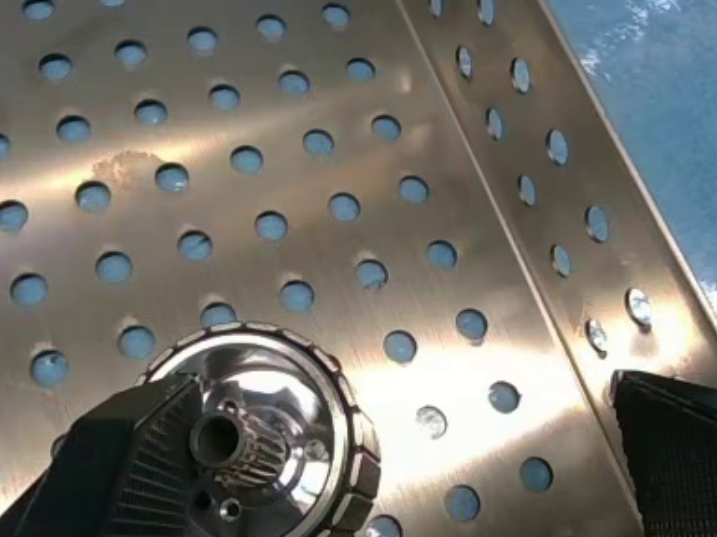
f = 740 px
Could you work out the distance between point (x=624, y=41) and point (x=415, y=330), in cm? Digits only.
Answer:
9.9
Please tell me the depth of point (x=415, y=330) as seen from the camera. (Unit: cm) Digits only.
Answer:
15.4
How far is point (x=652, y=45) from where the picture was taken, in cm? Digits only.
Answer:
19.6
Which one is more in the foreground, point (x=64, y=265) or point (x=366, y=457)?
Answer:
point (x=366, y=457)
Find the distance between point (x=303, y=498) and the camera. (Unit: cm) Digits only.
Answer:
11.5
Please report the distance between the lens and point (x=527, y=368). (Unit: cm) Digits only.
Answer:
15.5
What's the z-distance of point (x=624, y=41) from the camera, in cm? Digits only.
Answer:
19.5
